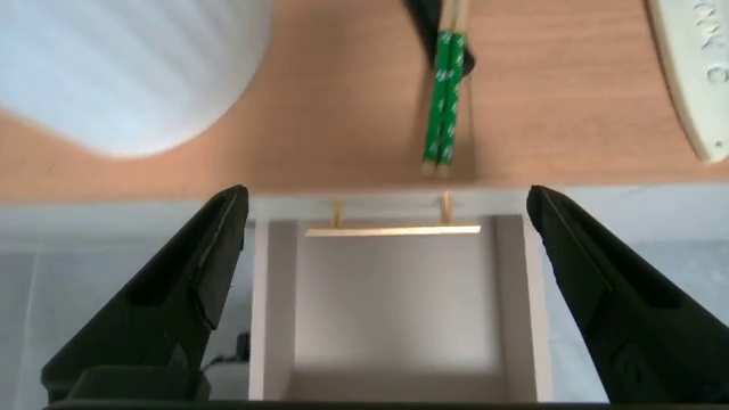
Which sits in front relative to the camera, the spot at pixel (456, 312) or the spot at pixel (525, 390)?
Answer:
the spot at pixel (525, 390)
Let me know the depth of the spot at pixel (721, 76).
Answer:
18.7 cm
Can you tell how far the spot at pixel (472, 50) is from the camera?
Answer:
20.4 cm
